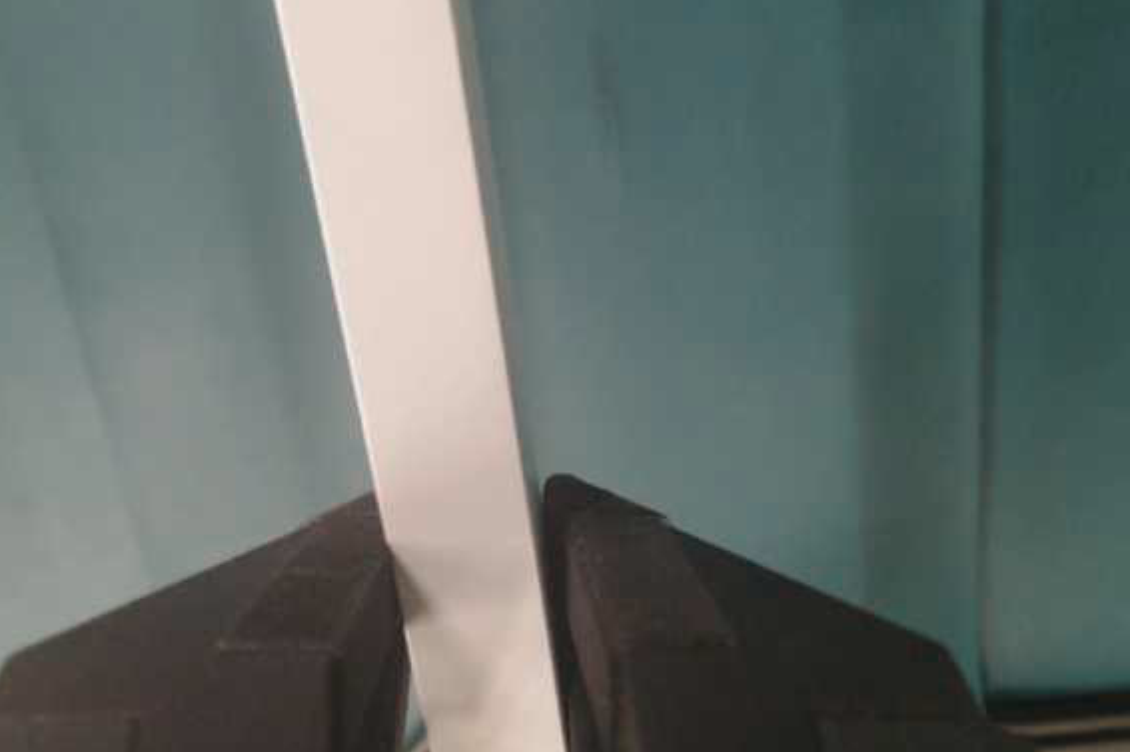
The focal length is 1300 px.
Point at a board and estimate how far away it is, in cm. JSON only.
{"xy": [392, 230], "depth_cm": 11.6}
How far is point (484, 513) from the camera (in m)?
0.13
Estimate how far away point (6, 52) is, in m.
0.46
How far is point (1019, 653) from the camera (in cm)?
51.2
